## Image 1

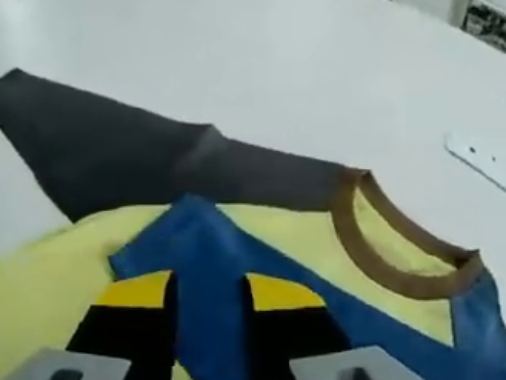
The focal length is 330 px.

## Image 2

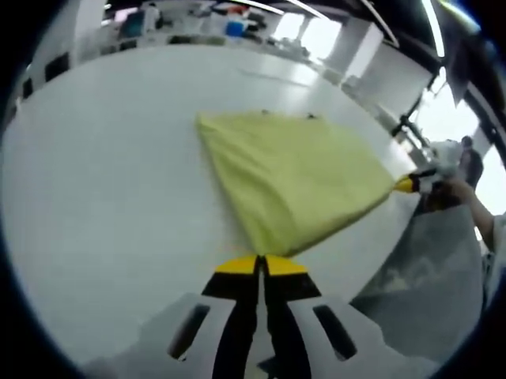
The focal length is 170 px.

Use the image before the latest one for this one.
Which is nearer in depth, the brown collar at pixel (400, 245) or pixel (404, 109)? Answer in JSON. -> {"answer": "brown collar at pixel (400, 245)"}
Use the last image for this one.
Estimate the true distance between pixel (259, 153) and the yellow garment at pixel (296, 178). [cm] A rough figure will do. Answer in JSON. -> {"answer_cm": 6}
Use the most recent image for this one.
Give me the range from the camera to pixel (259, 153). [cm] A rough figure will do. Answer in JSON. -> {"answer_cm": 21}
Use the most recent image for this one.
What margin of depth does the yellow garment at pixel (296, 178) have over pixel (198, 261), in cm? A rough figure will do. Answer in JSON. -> {"answer_cm": 9}
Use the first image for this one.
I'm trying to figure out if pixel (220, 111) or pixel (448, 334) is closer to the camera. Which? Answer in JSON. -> {"answer": "pixel (448, 334)"}
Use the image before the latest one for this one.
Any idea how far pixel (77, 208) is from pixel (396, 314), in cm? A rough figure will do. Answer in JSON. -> {"answer_cm": 24}
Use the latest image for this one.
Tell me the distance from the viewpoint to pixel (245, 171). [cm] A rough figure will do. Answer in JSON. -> {"answer_cm": 18}
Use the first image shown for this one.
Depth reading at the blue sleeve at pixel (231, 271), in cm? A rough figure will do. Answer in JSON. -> {"answer_cm": 20}
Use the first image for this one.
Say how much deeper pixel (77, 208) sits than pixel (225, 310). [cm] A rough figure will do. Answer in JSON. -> {"answer_cm": 4}
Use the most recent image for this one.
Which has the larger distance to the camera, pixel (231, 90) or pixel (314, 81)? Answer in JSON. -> {"answer": "pixel (314, 81)"}
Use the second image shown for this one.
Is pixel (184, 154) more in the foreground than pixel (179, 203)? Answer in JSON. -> {"answer": false}
